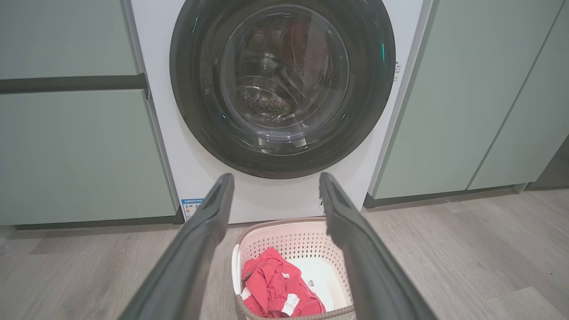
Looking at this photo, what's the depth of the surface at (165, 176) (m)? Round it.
0.59 metres
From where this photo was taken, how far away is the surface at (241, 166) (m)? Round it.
0.57 metres
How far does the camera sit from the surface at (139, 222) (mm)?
703 millimetres
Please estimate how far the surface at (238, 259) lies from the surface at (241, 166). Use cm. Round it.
22 centimetres
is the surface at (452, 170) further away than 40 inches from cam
No
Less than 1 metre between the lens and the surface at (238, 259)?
Yes
